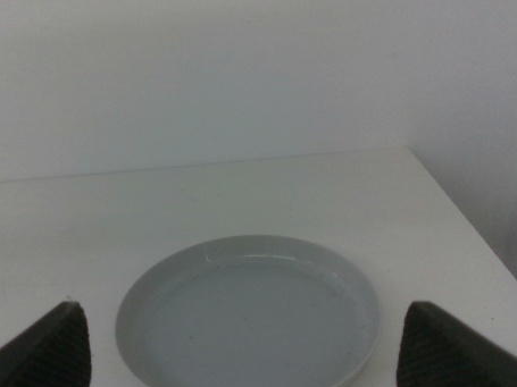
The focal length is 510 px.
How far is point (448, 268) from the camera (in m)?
0.417
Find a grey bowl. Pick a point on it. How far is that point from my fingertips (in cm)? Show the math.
Where the fingertips would meet: pixel (245, 340), depth: about 11.9 cm
Grey bowl: pixel (249, 320), depth: about 37.6 cm
Ahead = object depth - fingertip depth = 37.6 - 11.9 = 25.7 cm
Right of the fingertips: about 1.7 cm
Down from the fingertips: about 5.4 cm
Total distance = sqrt(ahead^2 + right^2 + down^2) = sqrt(25.7^2 + 1.7^2 + 5.4^2) = 26.3 cm
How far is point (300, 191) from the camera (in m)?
0.559
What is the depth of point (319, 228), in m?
0.487
